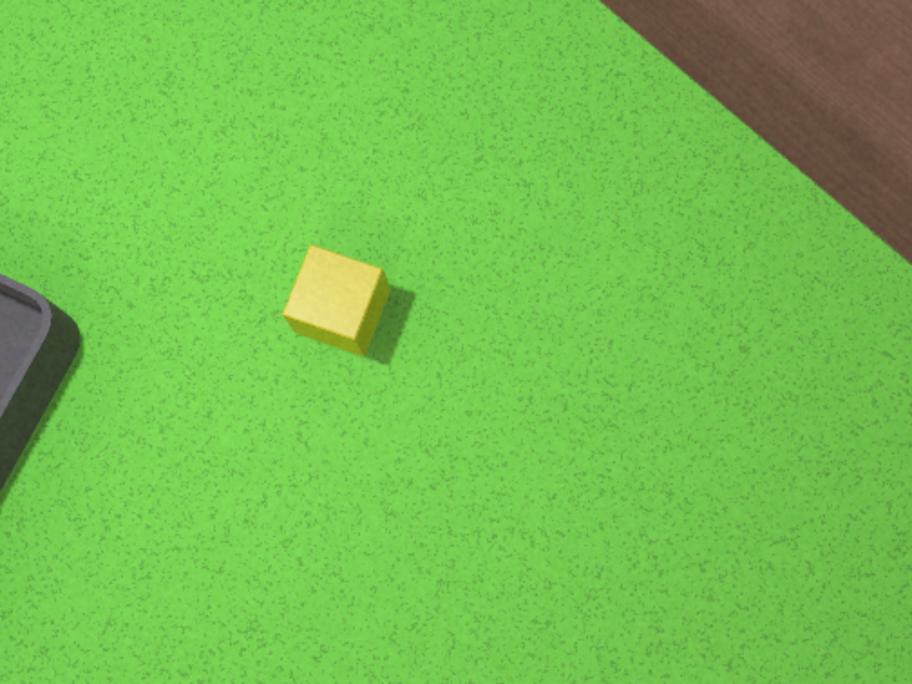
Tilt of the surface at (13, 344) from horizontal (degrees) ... 0 degrees
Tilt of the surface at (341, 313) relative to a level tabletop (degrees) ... 0 degrees
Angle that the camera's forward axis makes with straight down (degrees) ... 14 degrees
